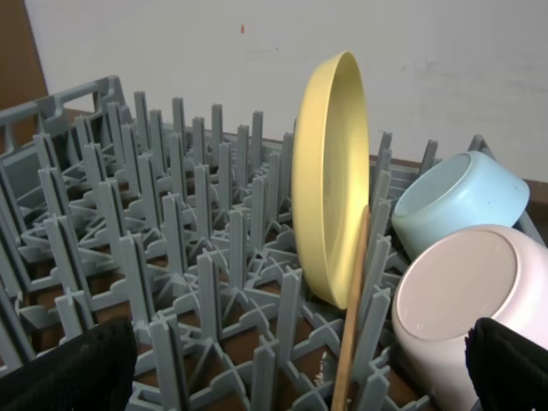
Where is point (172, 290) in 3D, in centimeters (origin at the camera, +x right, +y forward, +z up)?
(-8.1, 30.7, -6.9)

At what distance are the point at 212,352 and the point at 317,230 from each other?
0.122m

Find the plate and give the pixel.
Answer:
(327, 171)

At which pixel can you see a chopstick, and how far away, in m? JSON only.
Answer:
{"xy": [349, 320], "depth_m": 0.244}

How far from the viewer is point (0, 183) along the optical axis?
326mm

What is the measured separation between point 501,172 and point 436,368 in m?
0.173

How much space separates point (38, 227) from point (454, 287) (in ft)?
1.184

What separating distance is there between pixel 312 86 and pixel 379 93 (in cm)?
38.6

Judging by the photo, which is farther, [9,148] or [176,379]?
[9,148]

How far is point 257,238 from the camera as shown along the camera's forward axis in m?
0.344

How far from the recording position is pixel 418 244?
11.62 inches

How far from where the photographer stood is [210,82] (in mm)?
598

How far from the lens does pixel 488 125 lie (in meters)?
0.540

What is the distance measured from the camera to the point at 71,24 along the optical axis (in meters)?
0.599

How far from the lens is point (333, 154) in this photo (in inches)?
12.56

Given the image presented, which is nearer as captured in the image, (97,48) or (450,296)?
(450,296)

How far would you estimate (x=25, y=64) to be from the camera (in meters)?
0.627

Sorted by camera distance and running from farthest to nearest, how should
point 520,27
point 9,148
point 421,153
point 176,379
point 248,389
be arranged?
point 421,153, point 520,27, point 9,148, point 248,389, point 176,379

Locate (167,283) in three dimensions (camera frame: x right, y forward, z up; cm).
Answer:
(-8.6, 31.0, -6.4)
